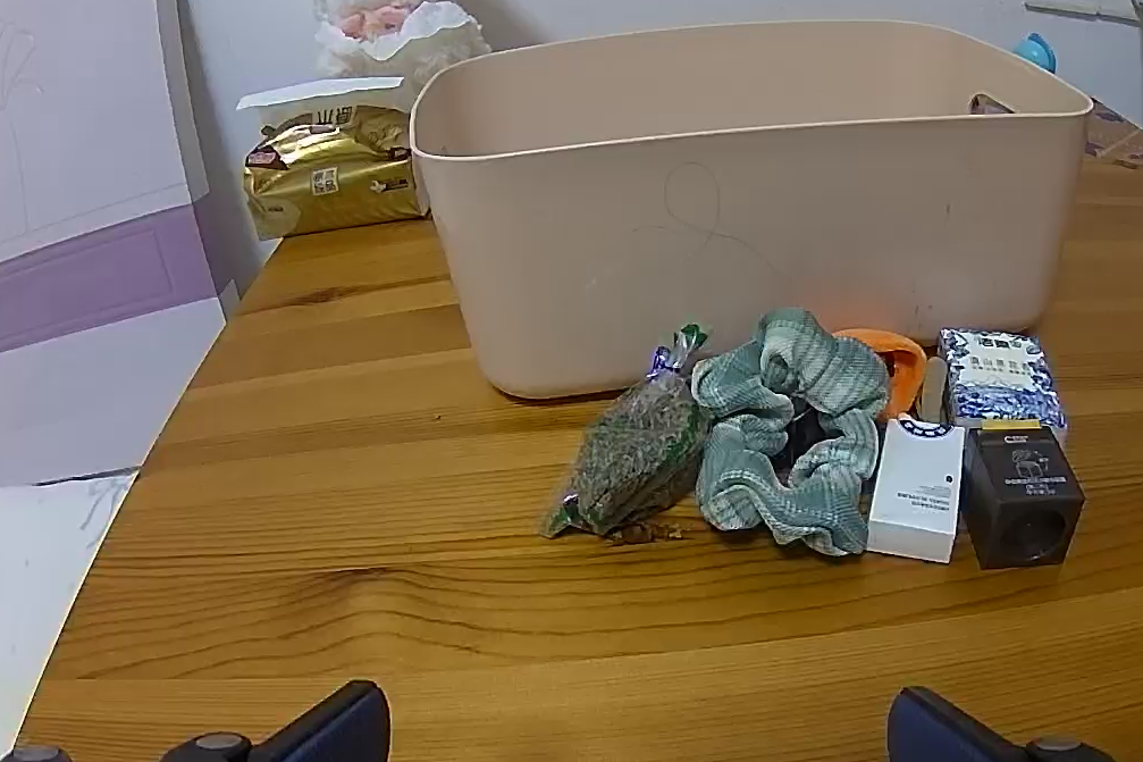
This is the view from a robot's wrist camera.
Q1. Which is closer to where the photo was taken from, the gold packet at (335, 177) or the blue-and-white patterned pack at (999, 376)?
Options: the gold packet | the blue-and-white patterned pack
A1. the blue-and-white patterned pack

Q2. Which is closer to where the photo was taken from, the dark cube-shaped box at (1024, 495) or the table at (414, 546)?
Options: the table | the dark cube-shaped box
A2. the dark cube-shaped box

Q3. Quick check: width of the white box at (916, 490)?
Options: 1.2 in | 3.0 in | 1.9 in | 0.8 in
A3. 1.2 in

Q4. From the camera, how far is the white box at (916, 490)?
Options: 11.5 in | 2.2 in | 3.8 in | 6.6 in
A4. 11.5 in

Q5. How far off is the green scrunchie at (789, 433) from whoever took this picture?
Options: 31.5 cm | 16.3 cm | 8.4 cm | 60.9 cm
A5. 31.5 cm

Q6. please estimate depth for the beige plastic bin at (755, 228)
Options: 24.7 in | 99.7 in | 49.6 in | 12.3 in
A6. 12.3 in

